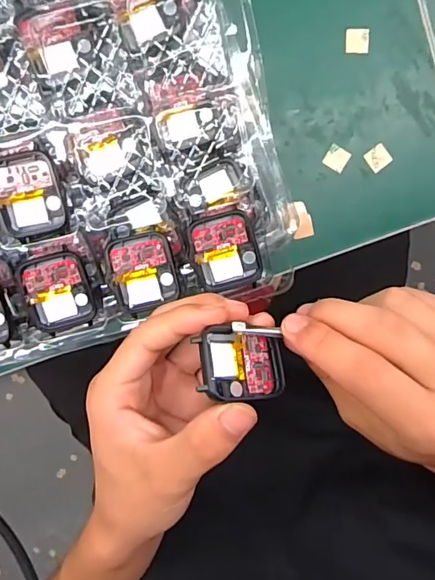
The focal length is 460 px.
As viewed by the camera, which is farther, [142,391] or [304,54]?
[304,54]

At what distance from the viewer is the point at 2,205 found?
25.1cm

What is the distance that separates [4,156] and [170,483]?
0.190 m

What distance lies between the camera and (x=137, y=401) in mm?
238

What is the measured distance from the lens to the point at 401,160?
1.067ft

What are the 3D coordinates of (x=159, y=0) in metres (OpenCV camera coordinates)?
(-0.031, -0.155, 0.245)

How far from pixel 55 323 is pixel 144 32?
17.1cm

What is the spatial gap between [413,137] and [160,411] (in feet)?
0.833

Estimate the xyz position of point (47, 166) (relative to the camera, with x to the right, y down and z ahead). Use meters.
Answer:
(-0.092, -0.067, 0.249)

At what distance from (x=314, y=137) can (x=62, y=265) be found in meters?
0.193

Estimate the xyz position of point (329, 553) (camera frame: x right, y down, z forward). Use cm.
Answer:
(7.7, 18.2, 31.6)

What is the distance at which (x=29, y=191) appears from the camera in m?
0.252

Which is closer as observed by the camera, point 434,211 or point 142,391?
point 142,391

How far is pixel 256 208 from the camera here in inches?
10.51

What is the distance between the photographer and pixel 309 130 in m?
0.321

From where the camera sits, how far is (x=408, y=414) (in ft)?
0.654

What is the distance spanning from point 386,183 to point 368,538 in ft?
0.815

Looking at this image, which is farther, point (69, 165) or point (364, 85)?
point (364, 85)

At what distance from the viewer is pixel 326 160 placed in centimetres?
32.4

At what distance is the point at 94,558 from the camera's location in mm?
262

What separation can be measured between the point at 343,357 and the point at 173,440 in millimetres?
87
